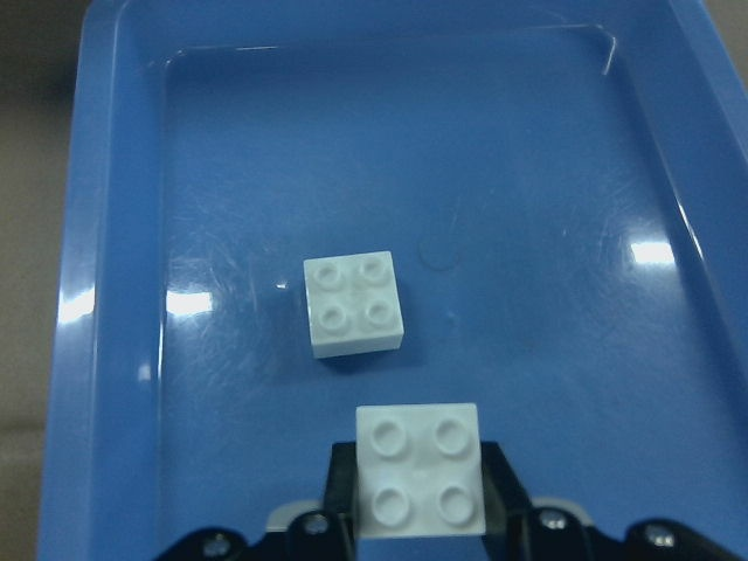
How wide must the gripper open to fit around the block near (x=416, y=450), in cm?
3.0 cm
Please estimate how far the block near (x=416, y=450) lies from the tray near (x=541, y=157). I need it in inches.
6.2 in
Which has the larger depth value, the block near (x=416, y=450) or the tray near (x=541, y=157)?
the tray
